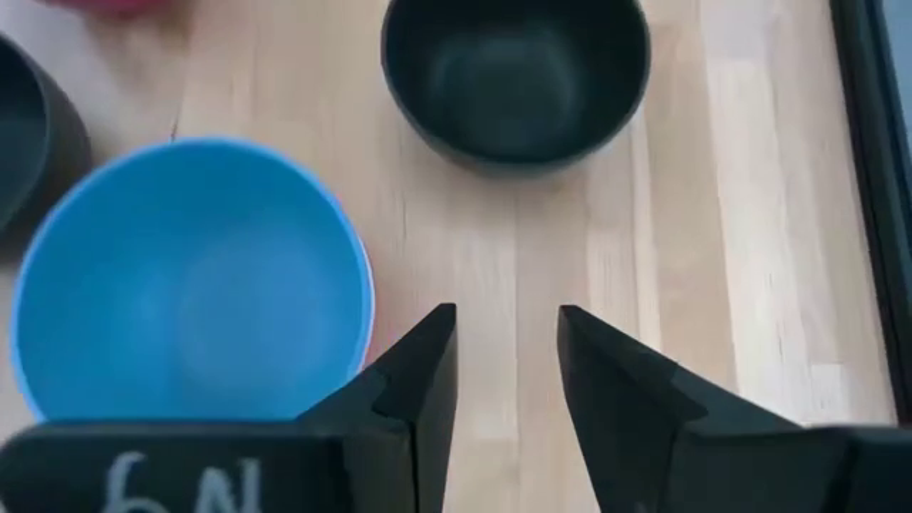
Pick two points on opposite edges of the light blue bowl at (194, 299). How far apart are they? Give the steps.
Real span ≈ 14.6 cm
Edge pixels: (19, 280), (371, 280)
Apparent span = 371 − 19 = 352 px
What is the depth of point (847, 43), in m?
0.337
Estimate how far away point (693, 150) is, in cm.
32.5
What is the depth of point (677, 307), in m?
0.303
